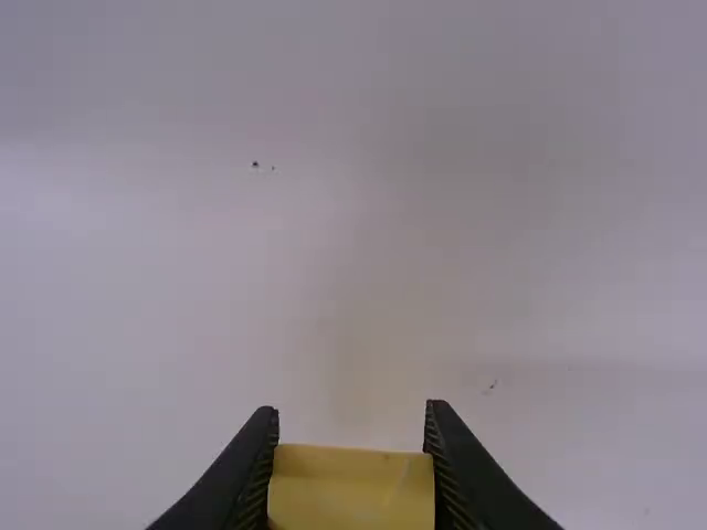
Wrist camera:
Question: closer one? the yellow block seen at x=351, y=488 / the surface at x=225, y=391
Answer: The yellow block seen at x=351, y=488

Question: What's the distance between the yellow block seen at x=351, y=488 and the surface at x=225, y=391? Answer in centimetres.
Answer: 7.7 centimeters

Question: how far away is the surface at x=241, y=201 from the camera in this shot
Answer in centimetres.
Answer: 12.8 centimeters

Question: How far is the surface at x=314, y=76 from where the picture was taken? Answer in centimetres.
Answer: 11.7 centimeters

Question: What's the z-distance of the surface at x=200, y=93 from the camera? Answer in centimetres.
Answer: 12.1 centimeters

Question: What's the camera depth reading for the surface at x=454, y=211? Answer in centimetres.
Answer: 12.2 centimeters

